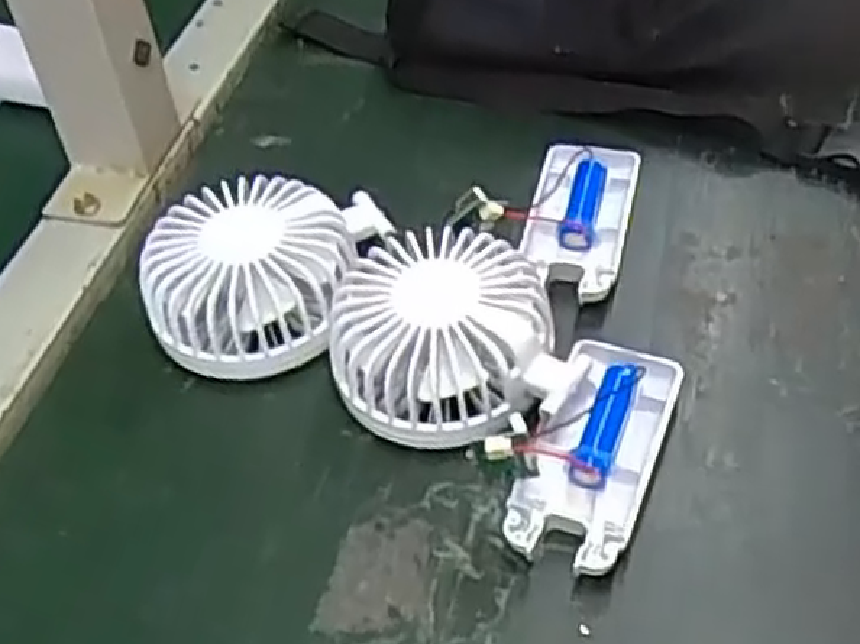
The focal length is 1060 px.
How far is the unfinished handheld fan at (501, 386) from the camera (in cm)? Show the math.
Endpoints: (342, 276), (646, 493)
Actual size: about 14.4 cm
Size in the image = sqrt((646 - 342)^2 + (493 - 276)^2) = 374 px
Depth = focal length * actual size / size in the image = 1060 * 14.4 / 374 = 40.8 cm
